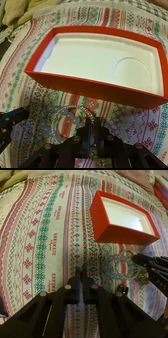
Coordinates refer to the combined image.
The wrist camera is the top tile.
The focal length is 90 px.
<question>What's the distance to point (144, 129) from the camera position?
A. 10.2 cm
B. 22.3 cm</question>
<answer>A</answer>
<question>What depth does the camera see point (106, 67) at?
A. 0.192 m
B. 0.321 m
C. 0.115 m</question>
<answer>C</answer>
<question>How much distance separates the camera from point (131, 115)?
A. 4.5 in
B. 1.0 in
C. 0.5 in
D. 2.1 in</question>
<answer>A</answer>
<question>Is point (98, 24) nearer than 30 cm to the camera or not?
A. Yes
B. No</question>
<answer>A</answer>
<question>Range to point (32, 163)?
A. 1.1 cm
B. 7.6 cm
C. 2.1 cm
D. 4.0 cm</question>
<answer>D</answer>
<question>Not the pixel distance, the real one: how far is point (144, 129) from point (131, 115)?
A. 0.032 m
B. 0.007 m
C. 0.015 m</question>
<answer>A</answer>
